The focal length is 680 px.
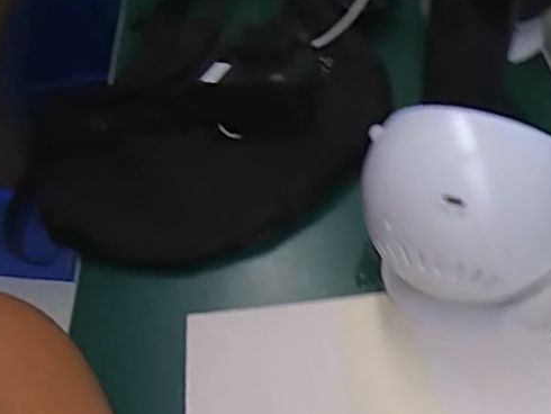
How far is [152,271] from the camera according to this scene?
422mm

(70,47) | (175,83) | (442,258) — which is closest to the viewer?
(442,258)

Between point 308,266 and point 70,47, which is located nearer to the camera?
point 308,266

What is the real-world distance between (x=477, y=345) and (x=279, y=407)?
0.121 metres

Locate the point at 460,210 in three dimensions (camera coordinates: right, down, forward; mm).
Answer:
(82, 2, 301)

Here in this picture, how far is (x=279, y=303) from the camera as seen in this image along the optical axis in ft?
1.313

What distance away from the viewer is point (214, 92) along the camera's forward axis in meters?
0.482

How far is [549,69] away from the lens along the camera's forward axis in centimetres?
54.9

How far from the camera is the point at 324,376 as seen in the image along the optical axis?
0.398 metres

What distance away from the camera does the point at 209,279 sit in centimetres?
41.7

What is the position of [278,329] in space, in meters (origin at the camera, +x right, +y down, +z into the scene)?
(0.002, 0.072, 0.398)

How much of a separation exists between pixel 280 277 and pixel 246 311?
0.104 ft

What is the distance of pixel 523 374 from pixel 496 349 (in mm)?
19

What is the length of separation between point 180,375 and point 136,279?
6.4cm

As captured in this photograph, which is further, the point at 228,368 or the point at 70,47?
the point at 70,47

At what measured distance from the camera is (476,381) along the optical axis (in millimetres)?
386

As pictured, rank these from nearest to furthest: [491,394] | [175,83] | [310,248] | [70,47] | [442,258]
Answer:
[442,258]
[491,394]
[310,248]
[175,83]
[70,47]

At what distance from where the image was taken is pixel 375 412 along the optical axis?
396mm

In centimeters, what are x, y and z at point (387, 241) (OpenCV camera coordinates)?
(5.4, 1.7, 32.9)

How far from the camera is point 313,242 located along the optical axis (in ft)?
1.418

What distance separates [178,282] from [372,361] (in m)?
0.125

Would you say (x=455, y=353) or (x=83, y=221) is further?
(x=83, y=221)

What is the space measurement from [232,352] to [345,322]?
0.228 feet
